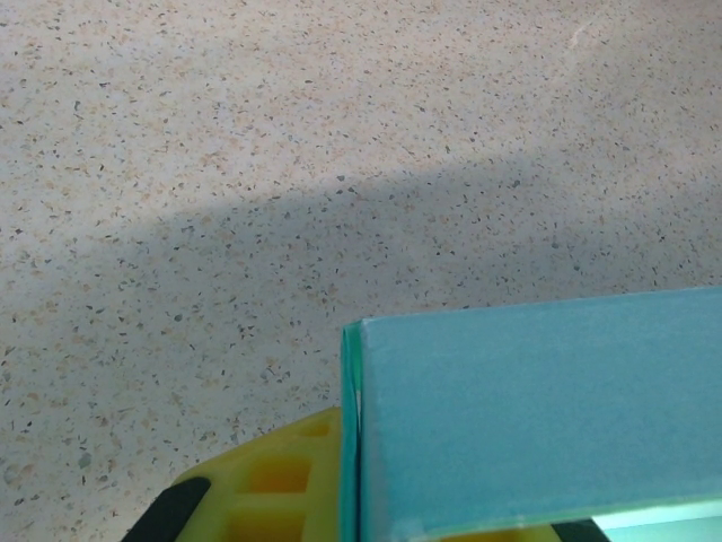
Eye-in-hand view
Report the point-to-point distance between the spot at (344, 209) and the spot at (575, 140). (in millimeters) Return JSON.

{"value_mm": 175}

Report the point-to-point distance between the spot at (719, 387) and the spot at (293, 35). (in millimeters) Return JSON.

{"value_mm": 282}

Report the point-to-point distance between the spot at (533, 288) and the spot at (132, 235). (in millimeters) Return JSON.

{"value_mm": 205}

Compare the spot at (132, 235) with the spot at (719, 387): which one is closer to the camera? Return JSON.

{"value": "spot at (719, 387)"}

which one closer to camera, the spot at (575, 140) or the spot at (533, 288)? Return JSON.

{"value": "spot at (533, 288)"}

